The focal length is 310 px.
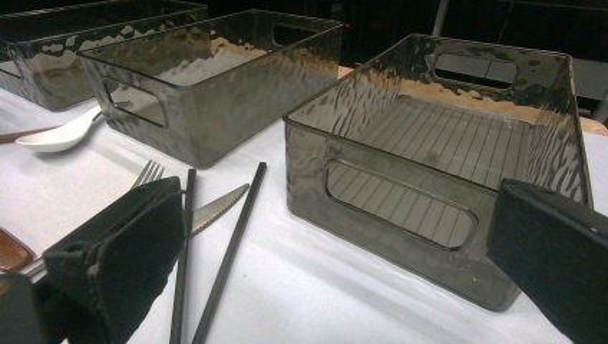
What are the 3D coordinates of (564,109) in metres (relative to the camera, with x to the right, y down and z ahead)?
(0.188, -0.045, 0.223)

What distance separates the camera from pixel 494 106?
350 millimetres

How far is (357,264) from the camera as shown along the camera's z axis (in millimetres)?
196

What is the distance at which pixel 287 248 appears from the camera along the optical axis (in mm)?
206

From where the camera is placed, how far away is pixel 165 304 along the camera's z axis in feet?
0.570

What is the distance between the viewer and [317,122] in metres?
0.228

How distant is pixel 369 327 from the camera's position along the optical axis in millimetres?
165

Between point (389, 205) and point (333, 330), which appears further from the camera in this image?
point (389, 205)

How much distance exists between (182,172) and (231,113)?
2.61 inches

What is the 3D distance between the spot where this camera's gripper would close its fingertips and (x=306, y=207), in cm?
10.5

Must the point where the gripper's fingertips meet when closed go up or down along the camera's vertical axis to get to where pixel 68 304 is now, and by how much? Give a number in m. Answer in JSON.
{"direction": "down", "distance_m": 0.016}

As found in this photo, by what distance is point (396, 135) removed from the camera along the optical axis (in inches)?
12.55

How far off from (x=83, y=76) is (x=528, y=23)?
1854 mm

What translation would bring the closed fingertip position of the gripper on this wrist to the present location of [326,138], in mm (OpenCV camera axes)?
(4, -25, 60)

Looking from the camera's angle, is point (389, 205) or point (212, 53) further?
point (212, 53)

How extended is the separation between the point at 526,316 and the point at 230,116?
0.249m

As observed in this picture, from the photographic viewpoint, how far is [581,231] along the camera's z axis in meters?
0.064

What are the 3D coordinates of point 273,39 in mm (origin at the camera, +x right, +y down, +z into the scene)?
(-46, -203, 477)

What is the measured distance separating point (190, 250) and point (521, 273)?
0.181 metres

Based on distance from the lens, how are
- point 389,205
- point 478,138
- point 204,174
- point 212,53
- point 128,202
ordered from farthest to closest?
1. point 212,53
2. point 478,138
3. point 204,174
4. point 389,205
5. point 128,202

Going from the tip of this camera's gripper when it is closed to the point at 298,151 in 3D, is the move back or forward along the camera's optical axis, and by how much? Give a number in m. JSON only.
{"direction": "forward", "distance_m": 0.079}

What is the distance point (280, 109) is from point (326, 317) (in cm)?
22.7

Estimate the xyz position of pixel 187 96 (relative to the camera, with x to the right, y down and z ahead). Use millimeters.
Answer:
(-86, -55, 230)

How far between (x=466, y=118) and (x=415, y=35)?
0.112 meters

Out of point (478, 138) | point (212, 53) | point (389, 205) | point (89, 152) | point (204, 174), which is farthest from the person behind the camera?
point (212, 53)

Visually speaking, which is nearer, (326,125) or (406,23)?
(326,125)

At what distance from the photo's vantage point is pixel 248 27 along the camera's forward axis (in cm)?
45.9
